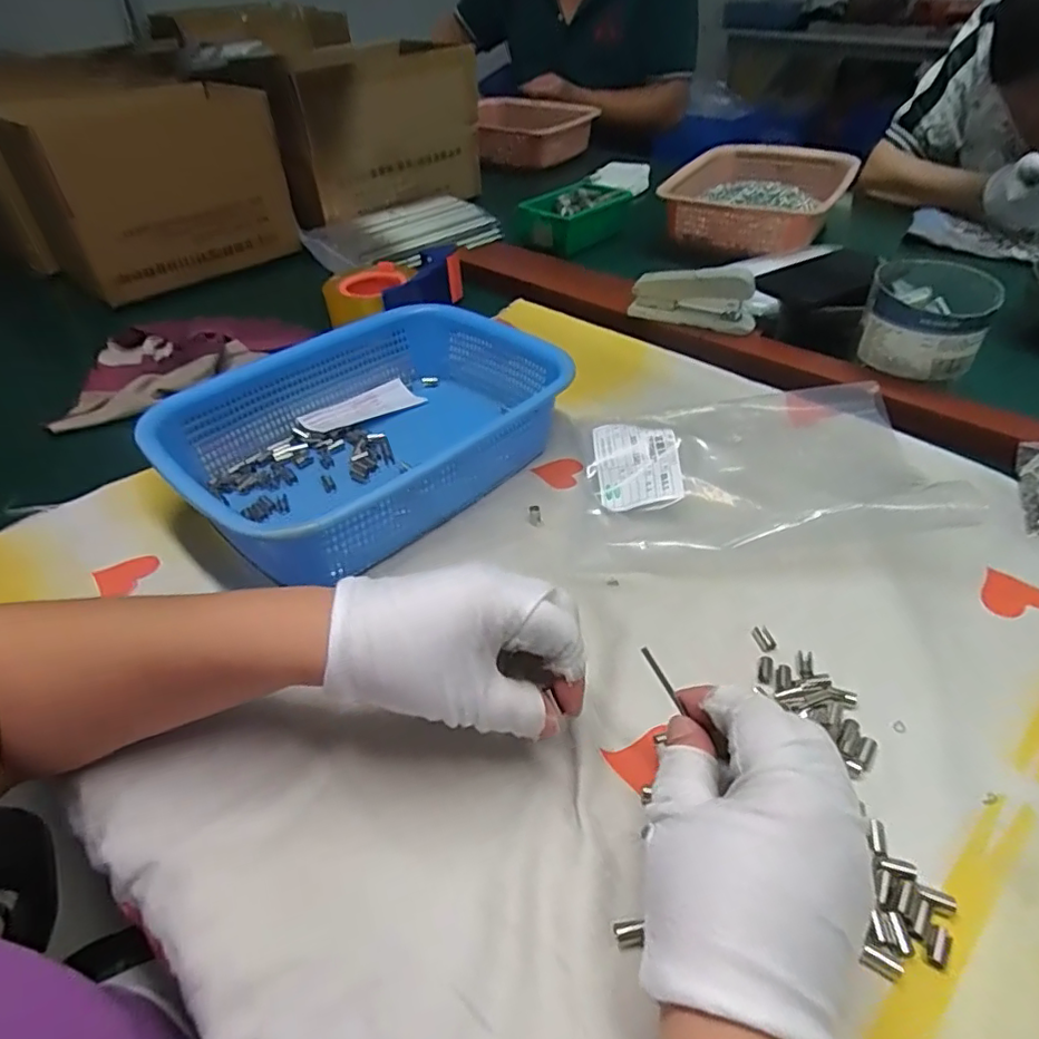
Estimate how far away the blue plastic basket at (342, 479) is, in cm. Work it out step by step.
Edge pixels: (198, 511), (574, 362)
Real span: about 31.3 cm
Span in pixels = sqrt((574 - 198)^2 + (511 - 362)^2) = 404 px
Focal length: about 630 px
Distance = focal length * real span / span in pixels = 630 * 31.3 / 404 = 48.8 cm
